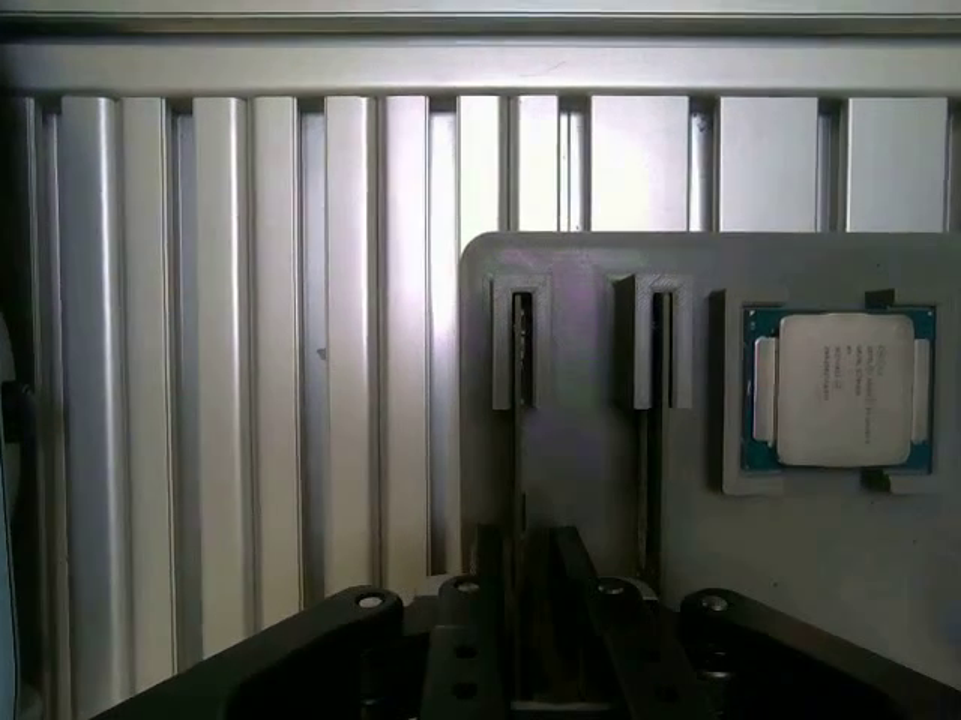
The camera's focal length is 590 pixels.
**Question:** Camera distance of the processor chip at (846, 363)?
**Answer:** Approximately 16.0 cm.

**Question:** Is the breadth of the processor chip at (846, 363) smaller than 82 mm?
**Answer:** Yes.

